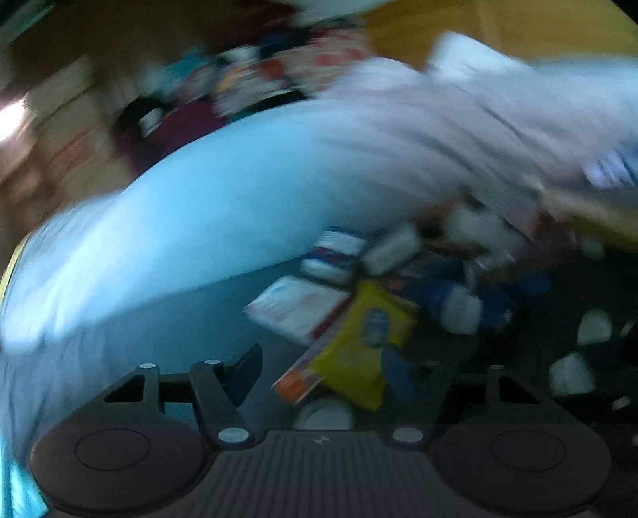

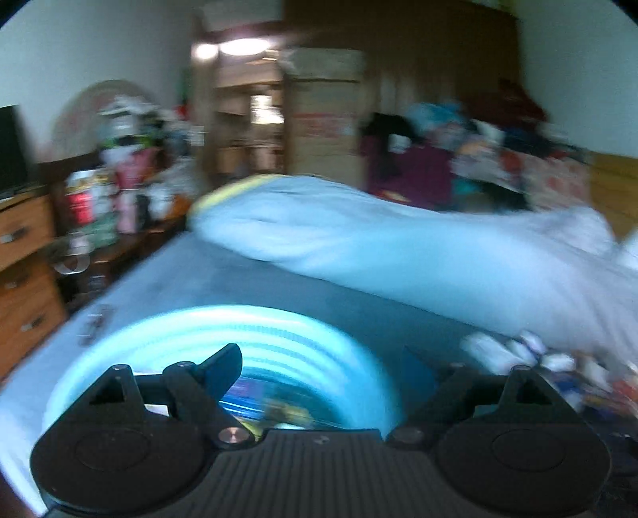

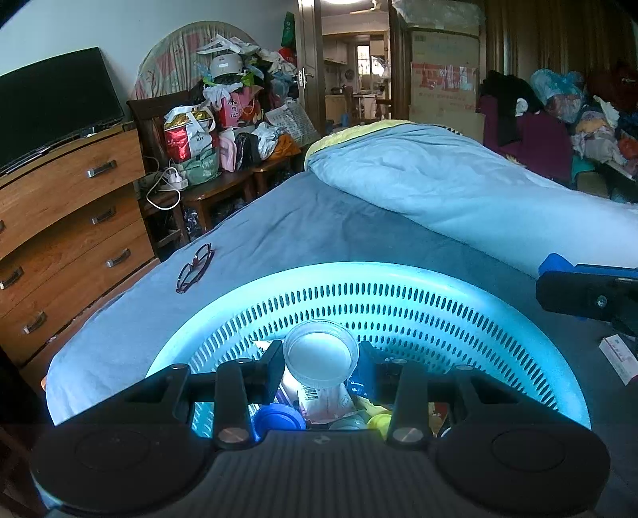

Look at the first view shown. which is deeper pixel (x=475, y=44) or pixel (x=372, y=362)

pixel (x=475, y=44)

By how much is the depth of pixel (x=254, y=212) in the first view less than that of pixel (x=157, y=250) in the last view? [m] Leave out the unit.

0.833

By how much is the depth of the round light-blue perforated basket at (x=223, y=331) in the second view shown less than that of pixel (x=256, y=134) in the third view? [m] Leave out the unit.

1.172

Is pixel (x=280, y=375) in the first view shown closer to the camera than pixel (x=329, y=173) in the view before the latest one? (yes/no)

yes

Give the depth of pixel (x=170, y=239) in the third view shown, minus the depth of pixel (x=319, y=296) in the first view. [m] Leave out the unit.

0.983

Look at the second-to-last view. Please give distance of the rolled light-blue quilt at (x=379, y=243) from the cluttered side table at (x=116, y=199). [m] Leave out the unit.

1.436

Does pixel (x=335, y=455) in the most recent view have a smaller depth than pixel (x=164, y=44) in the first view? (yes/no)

yes

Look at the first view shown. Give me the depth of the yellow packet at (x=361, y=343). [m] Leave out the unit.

0.216

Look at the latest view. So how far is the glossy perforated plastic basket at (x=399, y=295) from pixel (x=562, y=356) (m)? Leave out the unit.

0.191

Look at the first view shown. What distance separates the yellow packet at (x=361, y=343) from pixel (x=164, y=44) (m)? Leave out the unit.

2.077

